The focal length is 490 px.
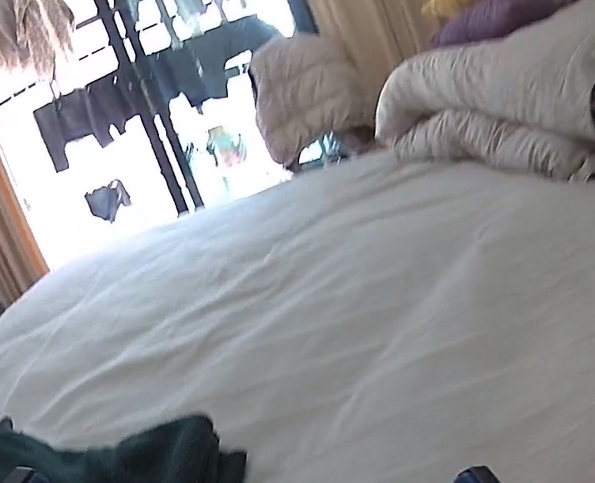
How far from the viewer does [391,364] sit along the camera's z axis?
1.391ft

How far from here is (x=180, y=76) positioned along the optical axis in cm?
296.0

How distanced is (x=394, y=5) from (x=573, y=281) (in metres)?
2.193

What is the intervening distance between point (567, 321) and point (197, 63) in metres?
2.956

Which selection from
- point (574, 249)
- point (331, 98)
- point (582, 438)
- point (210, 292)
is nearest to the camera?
point (582, 438)

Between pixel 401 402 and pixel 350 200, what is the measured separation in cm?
74.1

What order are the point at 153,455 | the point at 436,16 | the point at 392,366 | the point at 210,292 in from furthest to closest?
the point at 436,16
the point at 210,292
the point at 392,366
the point at 153,455

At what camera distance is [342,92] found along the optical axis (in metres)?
2.150

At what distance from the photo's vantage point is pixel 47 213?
3.391m

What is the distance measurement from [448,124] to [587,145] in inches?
17.53

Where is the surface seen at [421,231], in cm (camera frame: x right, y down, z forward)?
(19.2, -2.0, 74.0)

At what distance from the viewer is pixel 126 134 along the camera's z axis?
3.640 m

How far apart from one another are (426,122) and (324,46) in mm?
1103

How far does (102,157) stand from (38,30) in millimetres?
1260

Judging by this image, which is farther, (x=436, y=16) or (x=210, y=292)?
(x=436, y=16)

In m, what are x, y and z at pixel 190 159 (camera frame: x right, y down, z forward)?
(-0.578, -0.464, 2.616)

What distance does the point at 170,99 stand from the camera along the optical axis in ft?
8.631

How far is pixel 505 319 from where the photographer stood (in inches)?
17.33

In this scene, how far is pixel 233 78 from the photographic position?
3.423m

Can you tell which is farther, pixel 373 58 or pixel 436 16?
pixel 373 58

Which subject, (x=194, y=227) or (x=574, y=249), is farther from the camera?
(x=194, y=227)

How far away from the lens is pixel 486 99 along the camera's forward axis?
0.982 meters

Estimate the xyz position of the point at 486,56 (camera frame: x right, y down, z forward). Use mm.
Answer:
(410, -415, 954)
